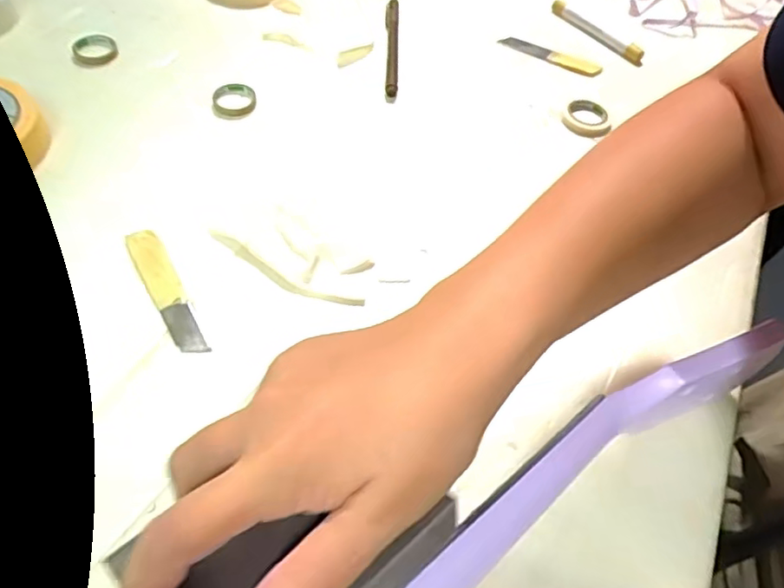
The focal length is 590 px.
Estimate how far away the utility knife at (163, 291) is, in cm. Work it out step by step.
Opposite edges: (136, 231), (197, 353)
Real size across the view ≈ 8.5 cm
Size in pixels = √((197 - 136)² + (353 - 231)²) = 136 px
Distance = focal length · real size / size in pixels = 590 · 8.5 / 136 = 36.9 cm
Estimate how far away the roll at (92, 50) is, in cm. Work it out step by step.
Opposite edges: (71, 50), (118, 50)
Real size across the view ≈ 4.0 cm
Size in pixels = 118 - 71 = 47 px
Distance = focal length · real size / size in pixels = 590 · 4.0 / 47 = 50.2 cm
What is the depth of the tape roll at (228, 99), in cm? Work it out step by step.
Opposite edges: (212, 101), (256, 101)
Real size across the view ≈ 3.6 cm
Size in pixels = 256 - 212 = 44 px
Distance = focal length · real size / size in pixels = 590 · 3.6 / 44 = 48.3 cm
